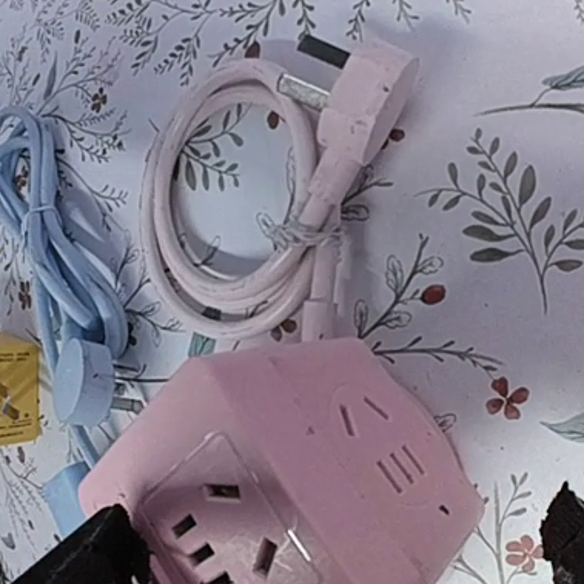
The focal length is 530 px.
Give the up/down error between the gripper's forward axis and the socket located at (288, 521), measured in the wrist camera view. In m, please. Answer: That's 0.018 meters up, gripper frame.
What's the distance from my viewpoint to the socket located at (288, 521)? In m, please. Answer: Looks like 0.077 meters.
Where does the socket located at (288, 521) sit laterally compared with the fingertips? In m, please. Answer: Best guess: 0.009 meters left.
